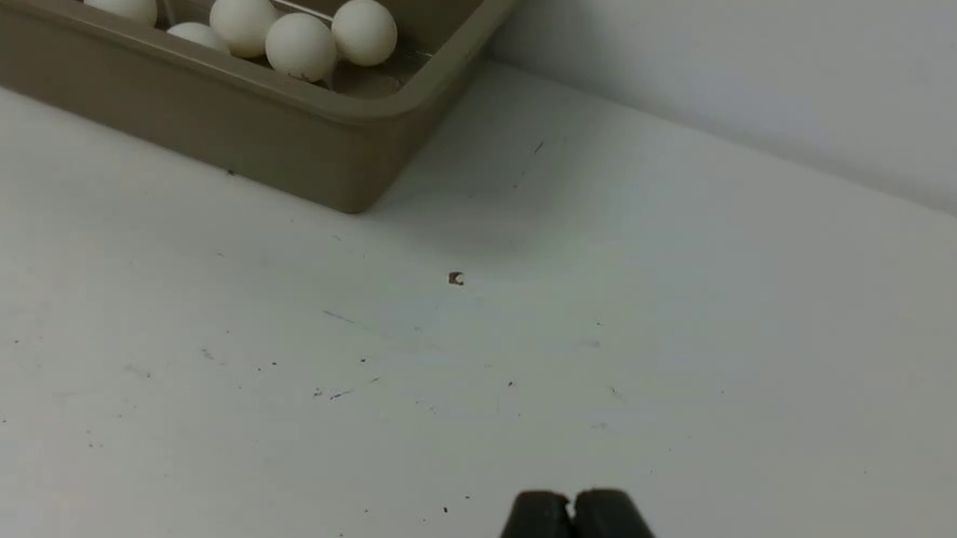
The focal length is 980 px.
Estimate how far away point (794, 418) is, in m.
0.479
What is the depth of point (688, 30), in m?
0.607
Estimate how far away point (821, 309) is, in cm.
53.8
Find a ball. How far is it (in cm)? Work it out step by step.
Location: (362, 26)
Edges: (335, 41), (396, 23)
Apparent span = √((396 − 335)² + (41 − 23)²) = 64 px
Actual span ≈ 3.9 cm
Distance from the camera = focal length × actual span / apparent span = 980 × 3.9 / 64 = 59.7 cm
